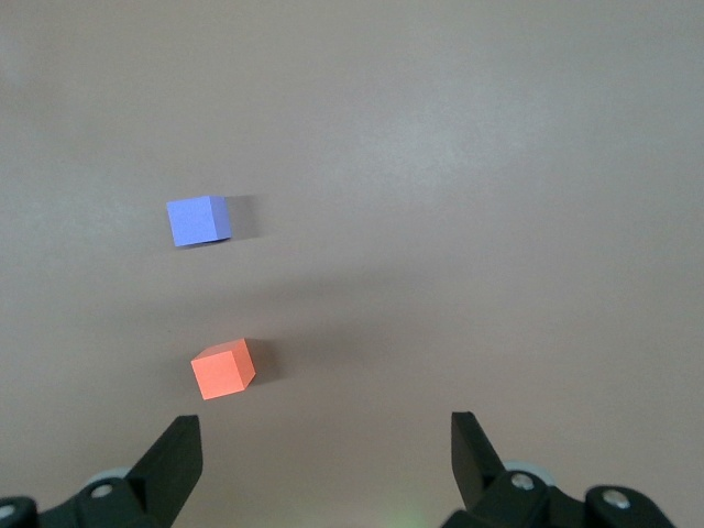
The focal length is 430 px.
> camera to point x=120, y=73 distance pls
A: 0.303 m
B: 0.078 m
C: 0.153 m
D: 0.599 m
D
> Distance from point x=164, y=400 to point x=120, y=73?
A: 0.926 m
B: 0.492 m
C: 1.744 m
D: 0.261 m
B
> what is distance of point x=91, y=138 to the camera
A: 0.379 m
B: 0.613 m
B
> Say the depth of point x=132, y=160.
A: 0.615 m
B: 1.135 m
A
